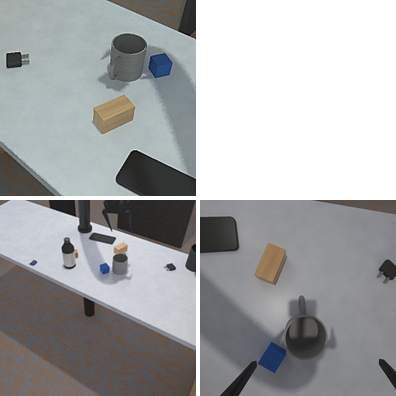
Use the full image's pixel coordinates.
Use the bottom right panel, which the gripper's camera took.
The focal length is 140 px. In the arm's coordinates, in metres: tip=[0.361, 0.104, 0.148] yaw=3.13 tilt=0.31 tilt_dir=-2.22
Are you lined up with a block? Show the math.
Block: pixel (272, 357)
Going straight down, the gripper lands at: (299, 327)
Gap right in the image ≈ -0.052 m
Gap up in the image ≈ -0.050 m
Image right, in the arm's axes = (cos(yaw), sin(yaw)) = (cos(3.13), sin(3.13)) = (-1.000, 0.012)
Image up, in the arm's axes = (-sin(yaw), cos(yaw)) = (-0.012, -1.000)
Move = gap right × image right + gap up × image up = -0.052 × (-1.000, 0.012) + (-0.050) × (-0.012, -1.000) = (0.053, 0.049) m
New position = tip + move = (0.361, 0.104) + (0.053, 0.049) = (0.414, 0.153) m
Length of the move = √(0.053² + 0.049²) = 0.072 m
Lined up (within 0.02 m)? 0.072 ≥ 0.02, so no
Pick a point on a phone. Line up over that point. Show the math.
Phone: pixel (211, 234)
Going straight down, the gripper lands at: (299, 327)
Gap right in the image ≈ -0.176 m
Gap up in the image ≈ 0.192 m
Image right, in the arm's axes = (cos(yaw), sin(yaw)) = (cos(3.13), sin(3.13)) = (-1.000, 0.012)
Image up, in the arm's axes = (-sin(yaw), cos(yaw)) = (-0.012, -1.000)
Move = gap right × image right + gap up × image up = -0.176 × (-1.000, 0.012) + 0.192 × (-0.012, -1.000) = (0.174, -0.194) m
New position = tip + move = (0.361, 0.104) + (0.174, -0.194) = (0.535, -0.090) m
Length of the move = √(0.174² + (-0.194)²) = 0.261 m
Lined up to begin with (within 0.02 m)? 0.261 ≥ 0.02, so no
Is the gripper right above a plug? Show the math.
Plug: pixel (388, 270)
Going straight down, the gripper lands at: (299, 327)
Gap right in the image ≈ 0.218 m
Gap up in the image ≈ 0.129 m
Image right, in the arm's axes = (cos(yaw), sin(yaw)) = (cos(3.13), sin(3.13)) = (-1.000, 0.012)
Image up, in the arm's axes = (-sin(yaw), cos(yaw)) = (-0.012, -1.000)
Move = gap right × image right + gap up × image up = 0.218 × (-1.000, 0.012) + 0.129 × (-0.012, -1.000) = (-0.220, -0.126) m
New position = tip + move = (0.361, 0.104) + (-0.220, -0.126) = (0.141, -0.022) m
Length of the move = √((-0.220)² + (-0.126)²) = 0.254 m
Lined up (within 0.02 m)? 0.254 ≥ 0.02, so no
